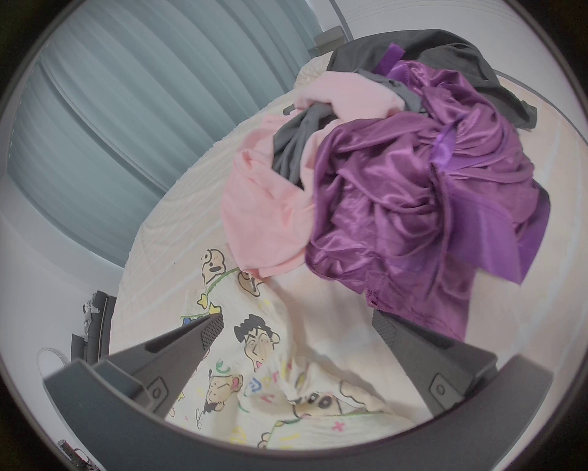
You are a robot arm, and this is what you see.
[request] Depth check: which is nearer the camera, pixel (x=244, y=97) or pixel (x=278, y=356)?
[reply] pixel (x=278, y=356)
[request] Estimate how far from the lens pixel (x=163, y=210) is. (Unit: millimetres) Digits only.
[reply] 640
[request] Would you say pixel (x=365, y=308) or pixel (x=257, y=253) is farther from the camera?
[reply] pixel (x=257, y=253)
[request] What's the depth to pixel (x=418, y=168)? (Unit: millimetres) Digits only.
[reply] 67
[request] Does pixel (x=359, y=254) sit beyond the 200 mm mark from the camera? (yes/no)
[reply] No.
